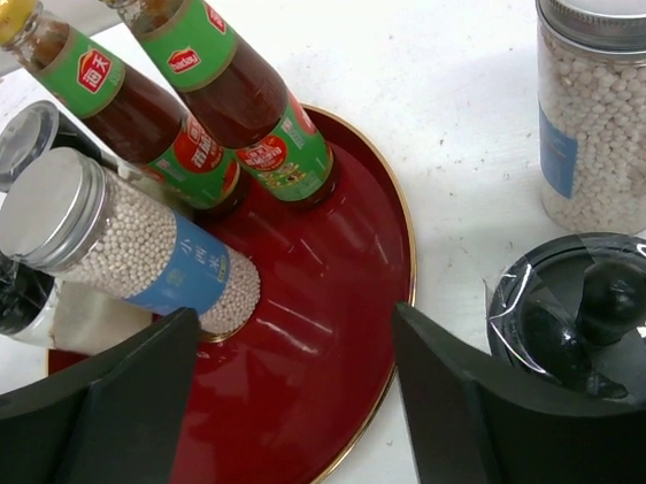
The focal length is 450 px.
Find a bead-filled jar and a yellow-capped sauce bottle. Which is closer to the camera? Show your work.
Bead-filled jar: pixel (72, 221), depth ≈ 19.3 cm
Yellow-capped sauce bottle: pixel (233, 92), depth ≈ 22.5 cm
Depths: 19.3 < 22.5
Closer: bead-filled jar
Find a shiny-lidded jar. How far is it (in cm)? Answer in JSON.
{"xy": [607, 39], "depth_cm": 12.8}
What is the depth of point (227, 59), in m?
0.215
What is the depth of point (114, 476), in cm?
8.5
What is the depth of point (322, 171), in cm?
29.9
